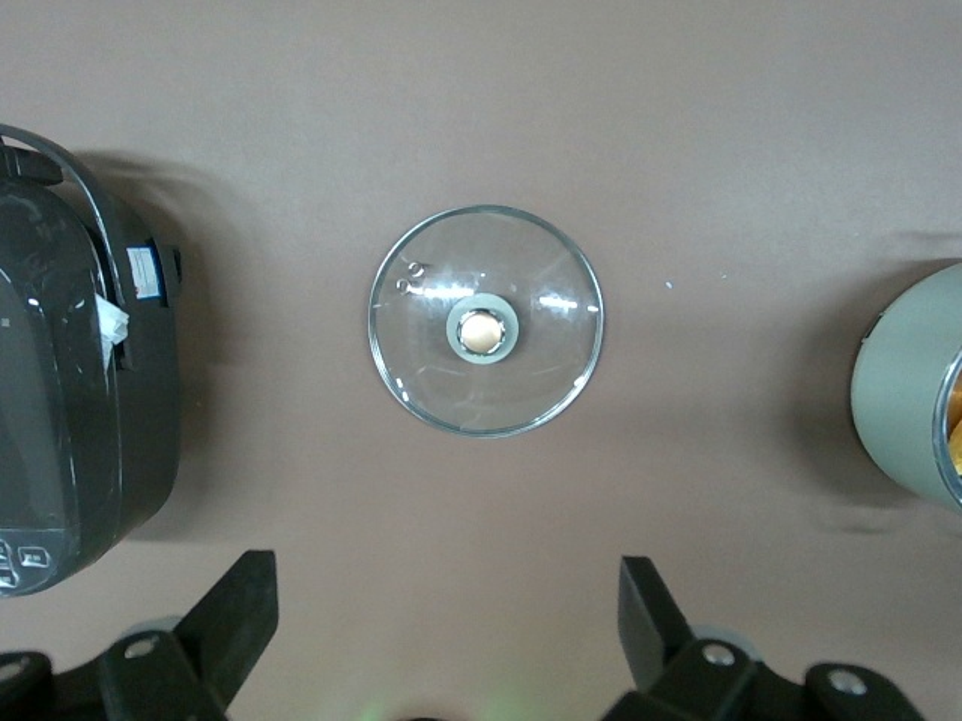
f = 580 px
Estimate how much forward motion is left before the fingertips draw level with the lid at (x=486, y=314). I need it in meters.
about 0.39 m

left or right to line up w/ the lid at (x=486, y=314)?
right

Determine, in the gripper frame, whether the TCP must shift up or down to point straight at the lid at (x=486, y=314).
up

